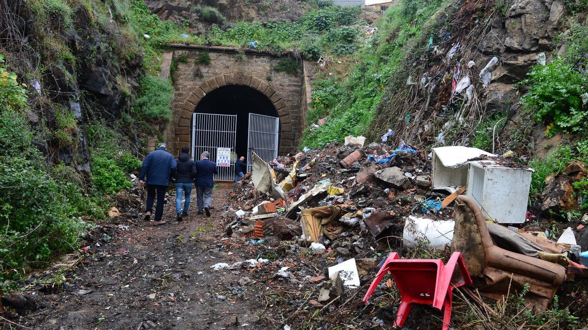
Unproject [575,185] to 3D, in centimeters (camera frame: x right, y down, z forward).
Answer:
(285, 20, 448)

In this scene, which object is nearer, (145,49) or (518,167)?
(518,167)

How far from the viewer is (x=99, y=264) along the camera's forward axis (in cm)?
483

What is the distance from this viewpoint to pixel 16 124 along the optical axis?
16.8 feet

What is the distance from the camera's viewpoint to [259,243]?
5.71 meters

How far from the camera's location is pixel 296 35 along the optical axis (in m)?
17.1

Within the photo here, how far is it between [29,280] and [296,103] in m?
12.6

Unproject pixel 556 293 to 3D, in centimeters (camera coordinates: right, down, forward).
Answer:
(189, 92, 317)

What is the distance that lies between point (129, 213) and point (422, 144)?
5.27m

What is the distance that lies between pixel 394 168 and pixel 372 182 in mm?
364

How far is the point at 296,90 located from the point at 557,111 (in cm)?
1100

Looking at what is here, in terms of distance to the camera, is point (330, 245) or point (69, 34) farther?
point (69, 34)

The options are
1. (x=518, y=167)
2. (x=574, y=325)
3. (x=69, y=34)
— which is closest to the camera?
(x=574, y=325)

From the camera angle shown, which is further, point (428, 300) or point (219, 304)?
point (219, 304)

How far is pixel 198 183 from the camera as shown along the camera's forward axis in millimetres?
8328

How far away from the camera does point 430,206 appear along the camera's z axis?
4859 millimetres

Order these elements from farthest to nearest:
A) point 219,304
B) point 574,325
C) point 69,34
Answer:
1. point 69,34
2. point 219,304
3. point 574,325

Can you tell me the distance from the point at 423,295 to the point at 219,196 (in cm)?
933

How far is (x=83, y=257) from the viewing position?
486 cm

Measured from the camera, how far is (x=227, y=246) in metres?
5.85

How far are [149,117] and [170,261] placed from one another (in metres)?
8.72

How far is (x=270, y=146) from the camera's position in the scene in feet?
51.5

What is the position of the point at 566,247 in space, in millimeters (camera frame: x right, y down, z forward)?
(2224, 675, 3602)
